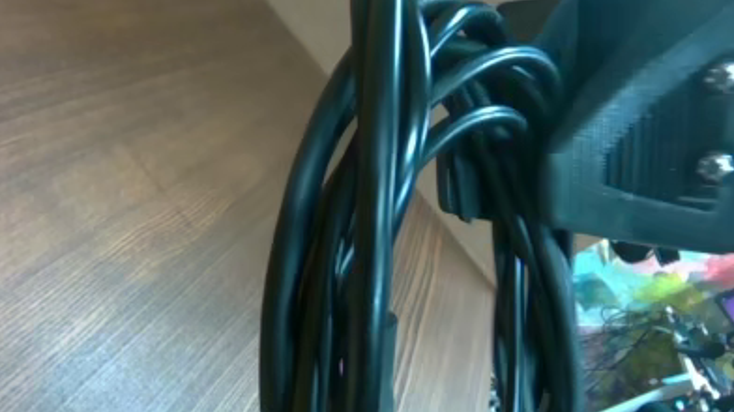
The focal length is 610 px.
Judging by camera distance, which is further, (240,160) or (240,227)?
(240,160)

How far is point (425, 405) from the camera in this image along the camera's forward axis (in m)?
0.639

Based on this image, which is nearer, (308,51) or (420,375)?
(420,375)

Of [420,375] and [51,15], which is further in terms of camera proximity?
[420,375]

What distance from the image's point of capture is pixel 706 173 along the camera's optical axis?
5.57 inches

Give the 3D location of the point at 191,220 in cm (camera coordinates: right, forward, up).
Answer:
(-14.9, 50.9, -1.2)

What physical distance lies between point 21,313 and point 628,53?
0.347m

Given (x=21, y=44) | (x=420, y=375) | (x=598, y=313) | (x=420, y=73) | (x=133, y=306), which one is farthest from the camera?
(x=598, y=313)

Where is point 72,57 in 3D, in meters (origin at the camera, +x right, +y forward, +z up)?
(-0.247, 0.503, 0.124)

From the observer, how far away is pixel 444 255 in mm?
898

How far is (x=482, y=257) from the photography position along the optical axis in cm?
99.4

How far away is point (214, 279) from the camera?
48.9cm

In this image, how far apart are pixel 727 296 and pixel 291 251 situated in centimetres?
257.3

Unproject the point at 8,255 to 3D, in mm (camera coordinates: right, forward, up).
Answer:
(-220, 358, -30)

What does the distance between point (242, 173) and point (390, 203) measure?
0.544 m

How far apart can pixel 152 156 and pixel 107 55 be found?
0.107m

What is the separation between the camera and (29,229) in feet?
1.245

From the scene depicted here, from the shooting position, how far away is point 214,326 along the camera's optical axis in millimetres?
460

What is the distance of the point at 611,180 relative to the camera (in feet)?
0.412

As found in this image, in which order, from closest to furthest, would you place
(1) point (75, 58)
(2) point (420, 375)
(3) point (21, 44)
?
1. (3) point (21, 44)
2. (1) point (75, 58)
3. (2) point (420, 375)

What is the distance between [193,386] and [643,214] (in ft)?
1.168

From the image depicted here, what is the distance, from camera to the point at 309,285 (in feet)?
0.269

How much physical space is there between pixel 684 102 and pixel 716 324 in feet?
8.183
